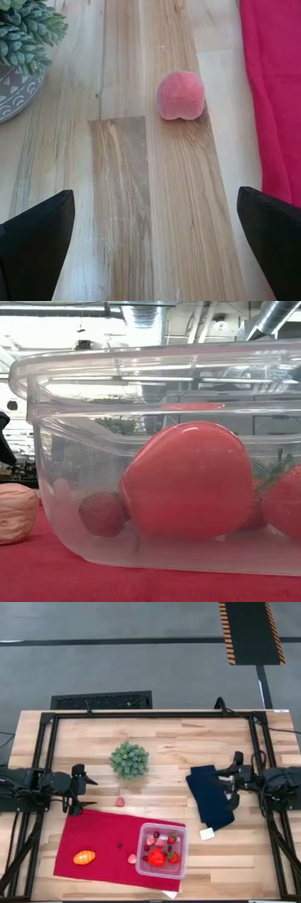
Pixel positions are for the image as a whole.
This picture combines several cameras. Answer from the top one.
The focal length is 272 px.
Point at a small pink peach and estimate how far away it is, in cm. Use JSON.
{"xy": [181, 94], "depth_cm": 17.1}
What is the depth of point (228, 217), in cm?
14.9
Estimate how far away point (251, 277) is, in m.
0.133
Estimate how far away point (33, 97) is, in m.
0.201
